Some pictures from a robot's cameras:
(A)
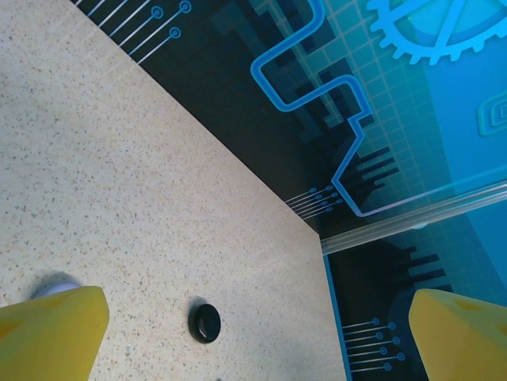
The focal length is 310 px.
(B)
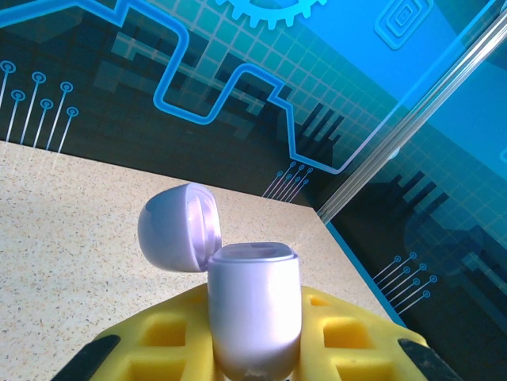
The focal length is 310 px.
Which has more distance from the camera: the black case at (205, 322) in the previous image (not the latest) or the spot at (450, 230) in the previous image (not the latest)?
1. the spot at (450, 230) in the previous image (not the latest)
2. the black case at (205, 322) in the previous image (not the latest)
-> 1. the spot at (450, 230) in the previous image (not the latest)
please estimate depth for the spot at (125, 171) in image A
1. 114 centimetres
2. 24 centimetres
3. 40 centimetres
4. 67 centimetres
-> 3. 40 centimetres
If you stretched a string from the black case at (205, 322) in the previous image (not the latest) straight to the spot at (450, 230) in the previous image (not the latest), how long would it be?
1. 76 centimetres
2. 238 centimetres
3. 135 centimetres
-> 1. 76 centimetres
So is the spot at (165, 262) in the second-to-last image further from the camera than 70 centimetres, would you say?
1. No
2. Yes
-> 1. No
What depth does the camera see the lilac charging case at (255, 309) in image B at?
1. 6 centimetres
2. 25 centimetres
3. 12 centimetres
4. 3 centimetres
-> 1. 6 centimetres
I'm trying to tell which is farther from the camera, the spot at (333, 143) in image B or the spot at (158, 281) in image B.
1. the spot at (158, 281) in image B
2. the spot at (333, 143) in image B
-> 2. the spot at (333, 143) in image B
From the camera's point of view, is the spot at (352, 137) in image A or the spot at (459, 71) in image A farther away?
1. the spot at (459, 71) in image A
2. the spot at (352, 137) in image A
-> 2. the spot at (352, 137) in image A
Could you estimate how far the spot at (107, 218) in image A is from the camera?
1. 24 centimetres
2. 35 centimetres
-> 2. 35 centimetres
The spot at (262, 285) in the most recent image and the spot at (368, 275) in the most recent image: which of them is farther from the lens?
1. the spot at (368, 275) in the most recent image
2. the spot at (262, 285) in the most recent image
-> 1. the spot at (368, 275) in the most recent image
